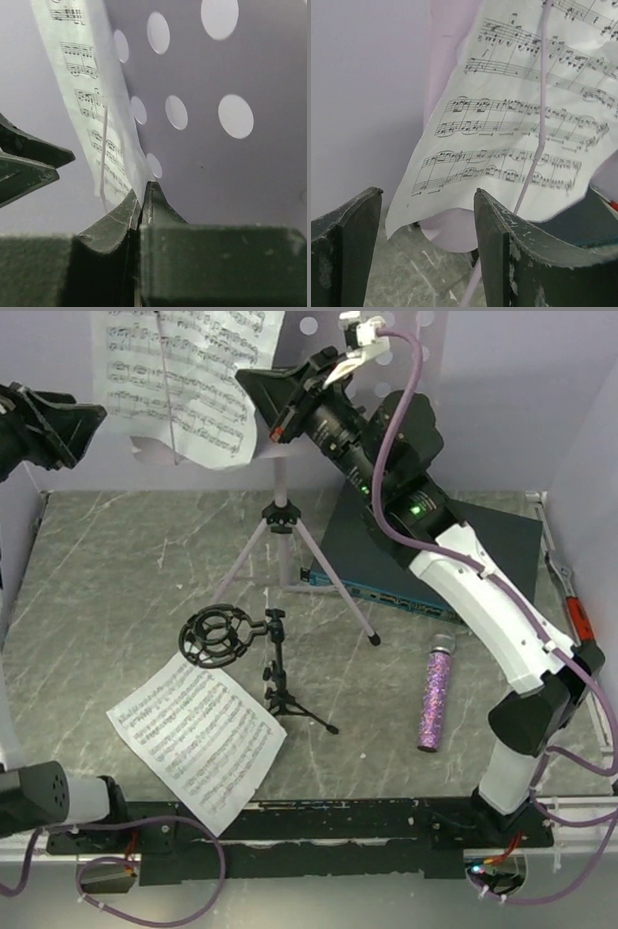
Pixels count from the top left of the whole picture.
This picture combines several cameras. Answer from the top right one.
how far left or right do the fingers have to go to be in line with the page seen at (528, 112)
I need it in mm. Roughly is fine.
right: 72
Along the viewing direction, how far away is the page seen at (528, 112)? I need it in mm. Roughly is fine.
208
